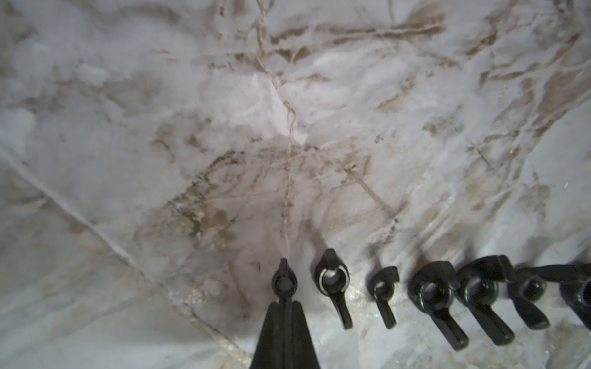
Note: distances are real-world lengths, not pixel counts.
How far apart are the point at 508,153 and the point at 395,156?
0.058 m

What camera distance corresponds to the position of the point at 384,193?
0.106 m

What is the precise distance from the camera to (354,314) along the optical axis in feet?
0.357

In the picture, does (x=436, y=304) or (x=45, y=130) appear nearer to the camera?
(x=45, y=130)

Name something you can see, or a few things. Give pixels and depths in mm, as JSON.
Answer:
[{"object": "wing nut", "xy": [284, 283], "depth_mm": 101}]

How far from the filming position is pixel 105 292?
92 mm

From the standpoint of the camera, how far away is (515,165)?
0.375 feet

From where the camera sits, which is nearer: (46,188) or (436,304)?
(46,188)

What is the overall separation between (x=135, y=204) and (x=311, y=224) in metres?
0.078

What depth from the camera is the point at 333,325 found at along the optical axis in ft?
0.353

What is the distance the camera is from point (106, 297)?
93 mm

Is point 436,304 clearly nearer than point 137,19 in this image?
No

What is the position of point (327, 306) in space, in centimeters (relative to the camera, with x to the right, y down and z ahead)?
(1.5, 5.5, 10.7)

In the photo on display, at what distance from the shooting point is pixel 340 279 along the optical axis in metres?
0.104

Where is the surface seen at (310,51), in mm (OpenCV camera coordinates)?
(6, -54, 97)

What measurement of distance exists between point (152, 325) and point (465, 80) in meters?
0.179

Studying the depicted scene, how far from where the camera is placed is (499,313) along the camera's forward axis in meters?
0.120
